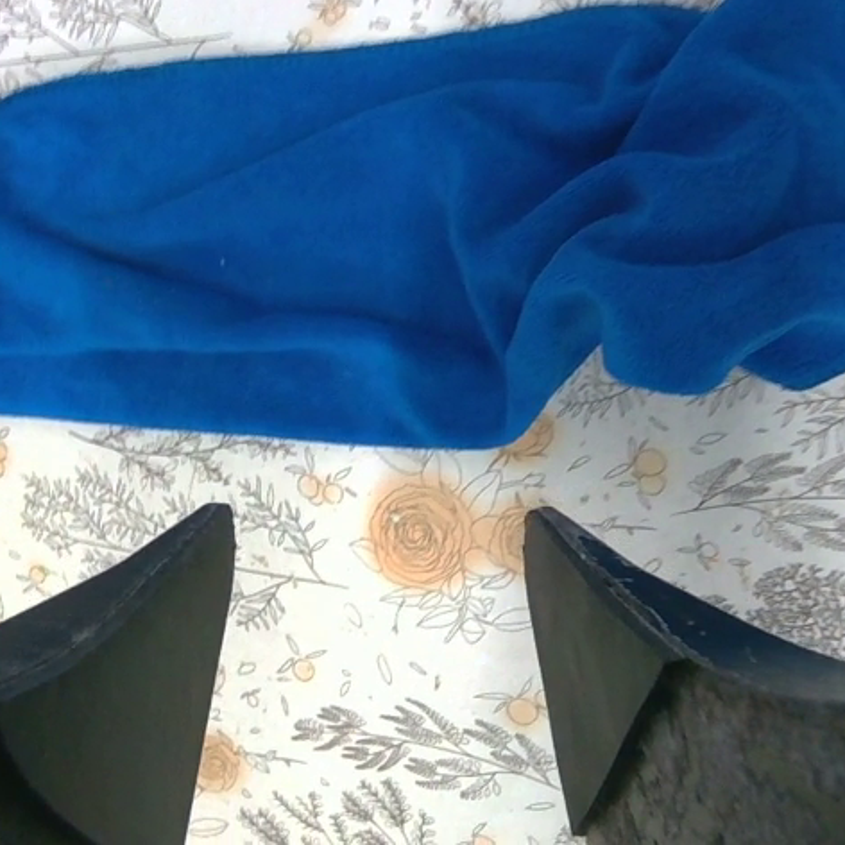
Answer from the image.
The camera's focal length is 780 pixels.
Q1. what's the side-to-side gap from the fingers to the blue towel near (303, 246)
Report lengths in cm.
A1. left 2.9 cm

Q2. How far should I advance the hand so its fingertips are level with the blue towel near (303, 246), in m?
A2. 0.156 m

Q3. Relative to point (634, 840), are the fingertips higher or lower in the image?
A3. higher

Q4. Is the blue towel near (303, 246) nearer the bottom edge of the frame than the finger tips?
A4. no

